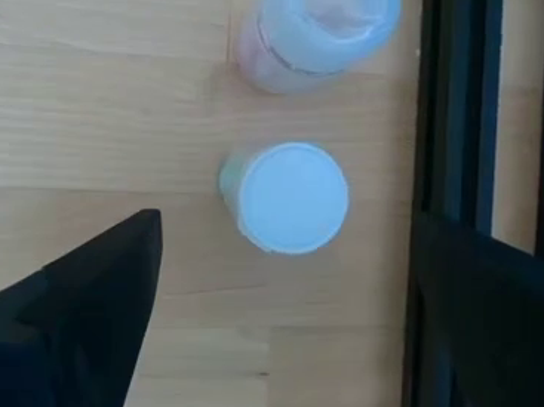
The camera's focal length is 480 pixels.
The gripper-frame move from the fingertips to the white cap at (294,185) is 0 mm right, 11 mm up and 3 mm forward.
